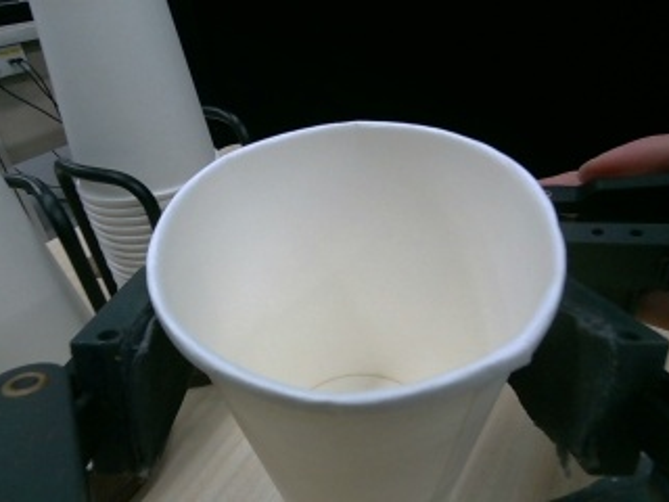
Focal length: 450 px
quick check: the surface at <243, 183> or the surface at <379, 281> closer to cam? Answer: the surface at <243, 183>
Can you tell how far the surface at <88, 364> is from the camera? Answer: 7 centimeters
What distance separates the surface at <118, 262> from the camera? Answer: 23 centimeters
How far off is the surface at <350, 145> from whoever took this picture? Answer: 9 centimeters
